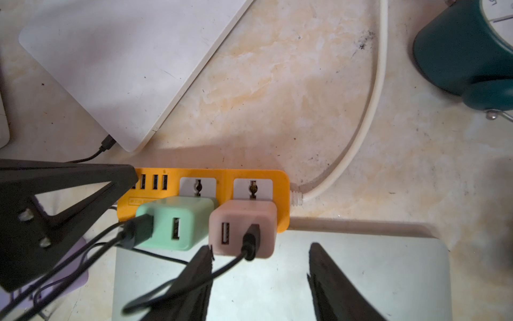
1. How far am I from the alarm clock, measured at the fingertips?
I'd put it at 0.204 meters.
